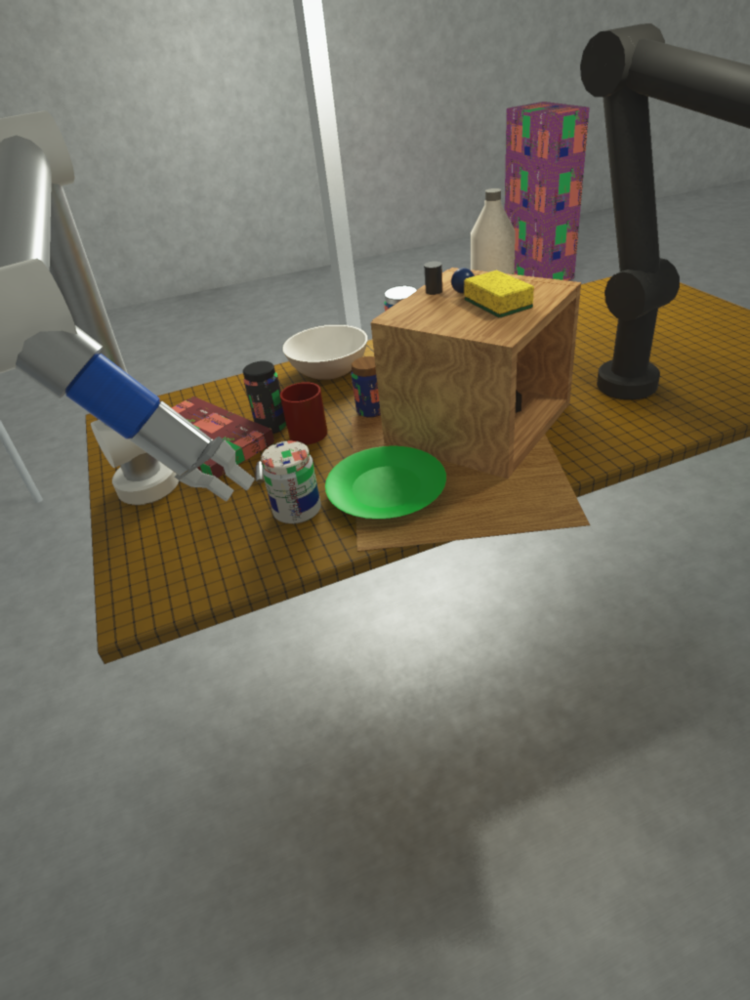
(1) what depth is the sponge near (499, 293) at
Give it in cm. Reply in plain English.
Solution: The z-distance from the camera to the sponge near (499, 293) is 94.8 cm.
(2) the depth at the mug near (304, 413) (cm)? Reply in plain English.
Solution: Seen from the camera, the mug near (304, 413) lies at a depth of 112.2 cm.
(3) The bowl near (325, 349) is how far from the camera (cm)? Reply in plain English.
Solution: The depth of the bowl near (325, 349) is 142.6 cm.
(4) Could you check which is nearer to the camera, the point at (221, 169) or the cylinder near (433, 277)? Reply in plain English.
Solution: Between the point at (221, 169) and the cylinder near (433, 277), the one more in the foreground is the cylinder near (433, 277).
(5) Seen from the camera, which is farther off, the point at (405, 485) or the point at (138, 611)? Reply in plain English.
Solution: As for the point at (405, 485) and the point at (138, 611), the farther away is the point at (405, 485).
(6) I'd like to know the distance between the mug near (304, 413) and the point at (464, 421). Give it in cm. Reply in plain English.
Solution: distance from the mug near (304, 413) to the point at (464, 421) is roughly 29.2 cm
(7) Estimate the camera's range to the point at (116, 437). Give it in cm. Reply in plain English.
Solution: The distance between the lens and the point at (116, 437) is 99.5 cm.
